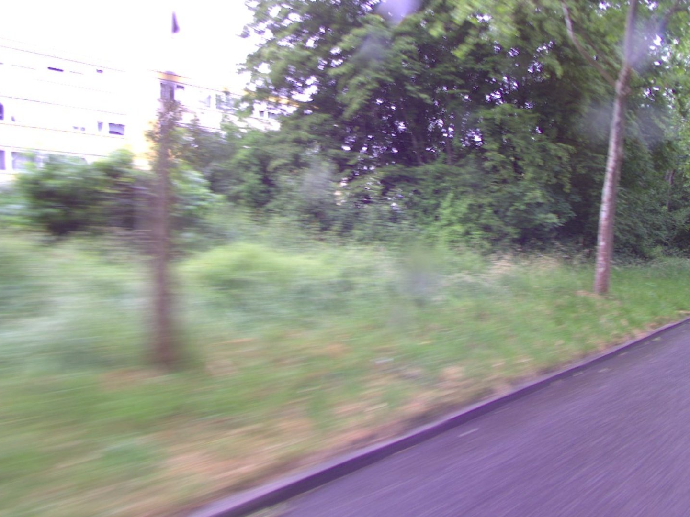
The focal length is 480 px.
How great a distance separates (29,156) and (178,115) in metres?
7.06

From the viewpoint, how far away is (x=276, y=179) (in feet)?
56.3

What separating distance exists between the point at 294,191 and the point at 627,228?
15.1 metres

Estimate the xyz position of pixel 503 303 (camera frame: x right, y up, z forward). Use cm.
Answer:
(306, -84, 913)

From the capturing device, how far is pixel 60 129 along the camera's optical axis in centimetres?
2792

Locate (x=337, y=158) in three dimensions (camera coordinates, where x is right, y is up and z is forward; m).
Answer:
(-0.29, 3.78, 18.48)

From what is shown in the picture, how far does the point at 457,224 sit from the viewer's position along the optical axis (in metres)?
15.1

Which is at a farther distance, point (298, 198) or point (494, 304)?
point (298, 198)

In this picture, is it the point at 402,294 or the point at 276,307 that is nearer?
the point at 276,307

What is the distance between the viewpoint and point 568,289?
34.1ft

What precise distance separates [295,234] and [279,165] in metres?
7.61

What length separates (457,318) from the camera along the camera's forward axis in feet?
24.8

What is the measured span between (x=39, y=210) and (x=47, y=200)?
0.98 ft

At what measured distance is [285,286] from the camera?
7279 mm

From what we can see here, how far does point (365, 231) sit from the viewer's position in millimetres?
12396

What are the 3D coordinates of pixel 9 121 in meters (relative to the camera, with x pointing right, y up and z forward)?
(-18.59, 7.34, 26.51)

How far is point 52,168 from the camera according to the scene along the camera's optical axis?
10.1 m

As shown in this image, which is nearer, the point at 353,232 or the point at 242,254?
the point at 242,254

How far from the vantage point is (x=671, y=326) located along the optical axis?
8.92 meters

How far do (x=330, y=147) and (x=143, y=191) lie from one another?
363 inches

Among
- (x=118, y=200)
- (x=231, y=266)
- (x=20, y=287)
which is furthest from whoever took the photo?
(x=118, y=200)

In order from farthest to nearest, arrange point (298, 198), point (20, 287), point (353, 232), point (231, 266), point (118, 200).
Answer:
point (298, 198), point (353, 232), point (118, 200), point (231, 266), point (20, 287)

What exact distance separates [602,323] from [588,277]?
4996 millimetres
